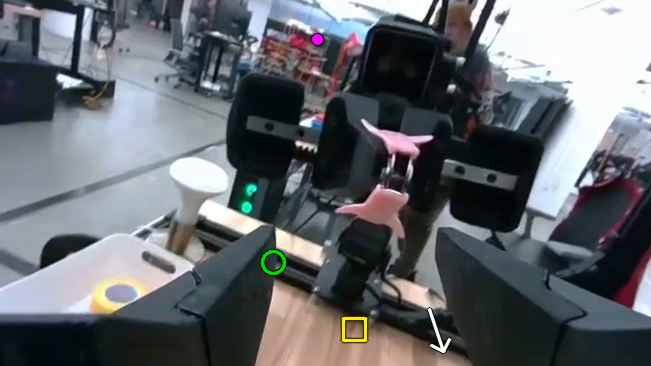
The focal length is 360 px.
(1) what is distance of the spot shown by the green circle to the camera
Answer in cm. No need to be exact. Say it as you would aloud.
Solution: ten centimetres
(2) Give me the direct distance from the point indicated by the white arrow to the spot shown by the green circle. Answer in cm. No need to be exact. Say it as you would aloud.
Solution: sixty-five centimetres
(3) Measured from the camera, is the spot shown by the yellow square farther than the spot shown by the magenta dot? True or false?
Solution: false
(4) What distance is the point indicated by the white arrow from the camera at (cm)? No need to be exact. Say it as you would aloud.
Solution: sixty-four centimetres
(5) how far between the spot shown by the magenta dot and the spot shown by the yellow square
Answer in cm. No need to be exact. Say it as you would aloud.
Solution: four hundred seventy-one centimetres
